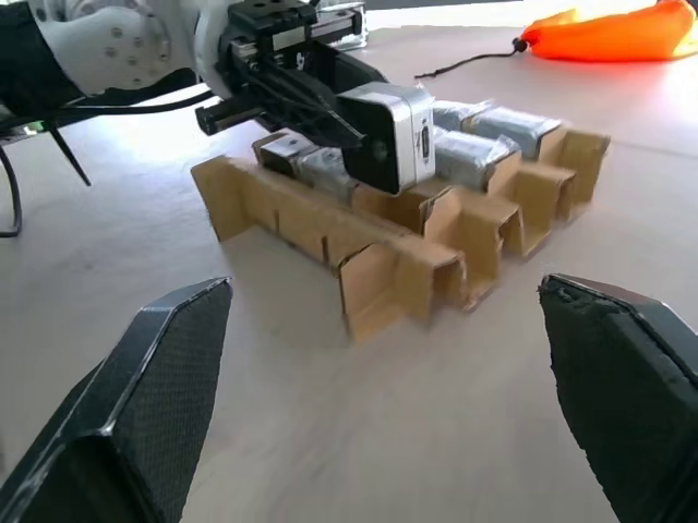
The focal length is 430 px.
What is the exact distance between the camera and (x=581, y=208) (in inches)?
10.22

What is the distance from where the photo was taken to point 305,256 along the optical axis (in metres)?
0.254

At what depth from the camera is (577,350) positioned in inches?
3.26

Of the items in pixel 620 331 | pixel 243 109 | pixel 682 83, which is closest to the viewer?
pixel 620 331

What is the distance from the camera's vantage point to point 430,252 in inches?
7.21

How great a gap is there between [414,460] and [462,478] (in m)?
0.017

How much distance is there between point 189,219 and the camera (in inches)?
12.29

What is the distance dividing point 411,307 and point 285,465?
86 millimetres

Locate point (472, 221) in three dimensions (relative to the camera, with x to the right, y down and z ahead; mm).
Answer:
(62, -19, 207)

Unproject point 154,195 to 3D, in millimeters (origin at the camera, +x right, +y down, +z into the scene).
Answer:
(-155, -55, 353)

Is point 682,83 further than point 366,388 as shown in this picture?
Yes

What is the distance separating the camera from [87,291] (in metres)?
0.254

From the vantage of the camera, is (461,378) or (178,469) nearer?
(178,469)

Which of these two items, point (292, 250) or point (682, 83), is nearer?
point (292, 250)

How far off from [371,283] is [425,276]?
24 mm

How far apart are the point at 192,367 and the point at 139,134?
503 mm

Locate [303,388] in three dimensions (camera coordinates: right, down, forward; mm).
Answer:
(-16, 52, 179)

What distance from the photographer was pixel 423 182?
0.754 ft

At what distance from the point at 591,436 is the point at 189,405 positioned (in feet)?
0.240

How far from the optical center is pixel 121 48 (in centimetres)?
24.7

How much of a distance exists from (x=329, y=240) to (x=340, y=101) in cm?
6.8

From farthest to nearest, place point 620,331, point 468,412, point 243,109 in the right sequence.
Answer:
point 243,109, point 468,412, point 620,331

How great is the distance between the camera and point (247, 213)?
11.07 inches
